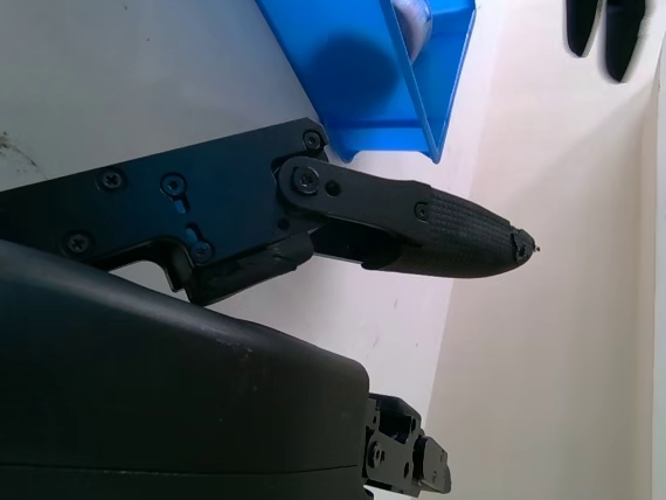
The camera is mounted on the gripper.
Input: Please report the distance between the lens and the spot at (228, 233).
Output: approximately 7.9 cm
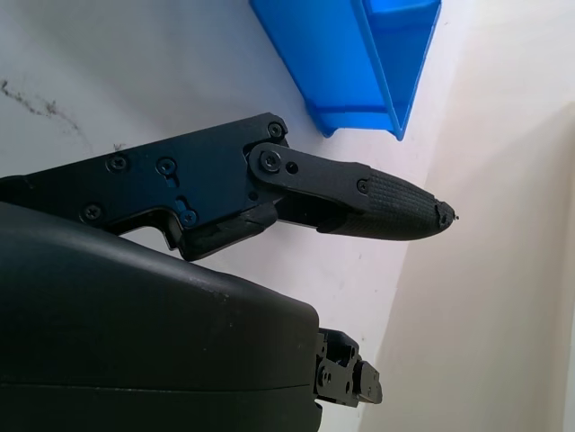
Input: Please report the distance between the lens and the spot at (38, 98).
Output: approximately 13.6 cm
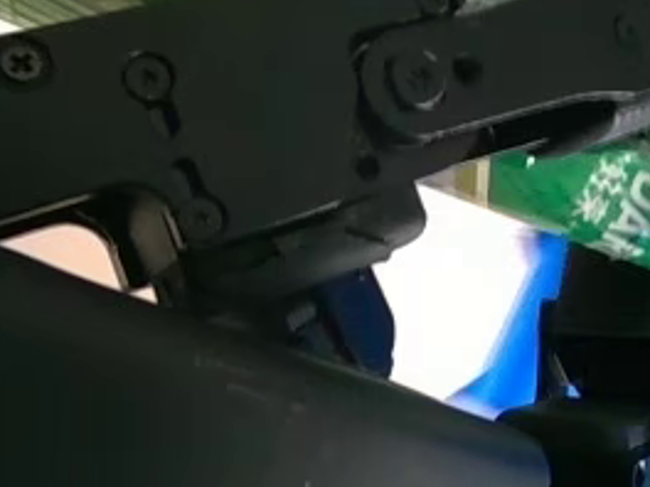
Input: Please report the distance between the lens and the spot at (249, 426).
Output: approximately 6.8 cm
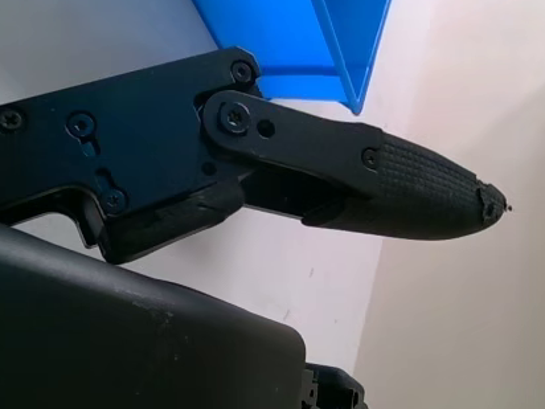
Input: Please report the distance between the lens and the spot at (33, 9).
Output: approximately 18.3 cm
